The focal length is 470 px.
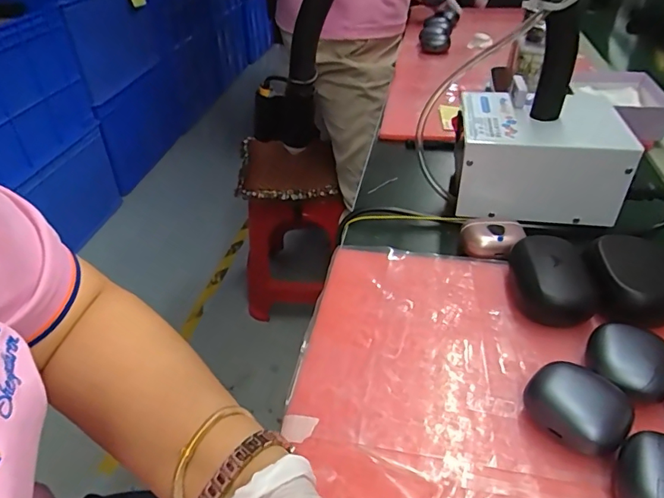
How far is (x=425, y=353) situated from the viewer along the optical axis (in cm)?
35.2

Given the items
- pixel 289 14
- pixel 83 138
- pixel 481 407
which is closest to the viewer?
pixel 481 407

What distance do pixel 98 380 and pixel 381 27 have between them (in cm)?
86.4

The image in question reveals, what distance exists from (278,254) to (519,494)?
1410 mm

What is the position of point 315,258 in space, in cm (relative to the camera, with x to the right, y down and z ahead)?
(-5.5, 3.1, 156.9)

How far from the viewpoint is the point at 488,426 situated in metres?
0.302

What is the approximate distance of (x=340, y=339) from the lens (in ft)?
1.204

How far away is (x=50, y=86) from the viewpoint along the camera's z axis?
4.950ft

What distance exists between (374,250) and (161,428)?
25.8cm

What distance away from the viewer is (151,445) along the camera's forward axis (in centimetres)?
26.1

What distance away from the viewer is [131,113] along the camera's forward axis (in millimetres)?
1874

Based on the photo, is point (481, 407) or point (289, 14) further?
point (289, 14)

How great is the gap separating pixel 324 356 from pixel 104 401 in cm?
15.1

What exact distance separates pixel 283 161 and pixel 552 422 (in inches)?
45.99

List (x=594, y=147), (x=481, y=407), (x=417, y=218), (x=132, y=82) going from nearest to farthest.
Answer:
(x=481, y=407), (x=594, y=147), (x=417, y=218), (x=132, y=82)

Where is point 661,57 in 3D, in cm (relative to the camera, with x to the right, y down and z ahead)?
(97.0, -56.3, 139.7)

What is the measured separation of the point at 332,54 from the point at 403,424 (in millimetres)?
818

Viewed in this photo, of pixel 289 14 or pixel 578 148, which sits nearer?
pixel 578 148

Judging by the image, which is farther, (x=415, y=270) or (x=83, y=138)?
(x=83, y=138)

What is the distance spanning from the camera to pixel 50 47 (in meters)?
1.483

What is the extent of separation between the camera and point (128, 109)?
1.855m

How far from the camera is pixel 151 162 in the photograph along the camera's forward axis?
192.1 centimetres

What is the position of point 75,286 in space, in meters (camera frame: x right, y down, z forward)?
(-0.163, 0.024, 0.301)
